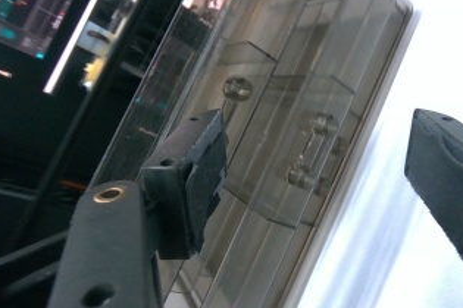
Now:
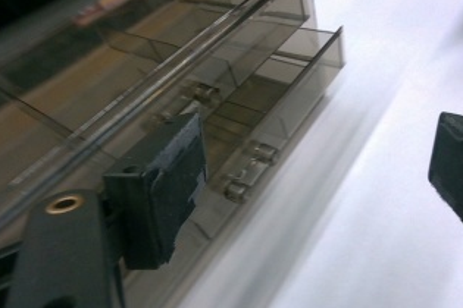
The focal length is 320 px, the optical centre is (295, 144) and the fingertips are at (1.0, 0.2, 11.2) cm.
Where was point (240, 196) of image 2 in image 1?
[300, 180]
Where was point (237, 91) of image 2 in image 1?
[280, 62]
